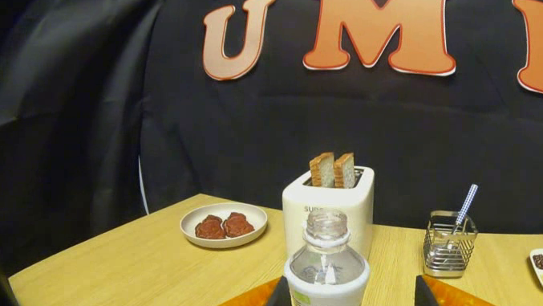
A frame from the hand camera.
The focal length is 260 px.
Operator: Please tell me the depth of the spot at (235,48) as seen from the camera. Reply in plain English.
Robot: Along the camera's viewing axis, the spot at (235,48) is 68.4 centimeters out.
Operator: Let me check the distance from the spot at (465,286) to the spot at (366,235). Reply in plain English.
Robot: Measured point to point, the spot at (465,286) and the spot at (366,235) are 17.9 centimeters apart.
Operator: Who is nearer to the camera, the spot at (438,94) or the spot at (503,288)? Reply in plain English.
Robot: Between the spot at (438,94) and the spot at (503,288), the one that comes first in depth is the spot at (503,288).
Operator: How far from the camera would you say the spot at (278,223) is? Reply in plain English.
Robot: The range from the camera to the spot at (278,223) is 50.0 centimeters.
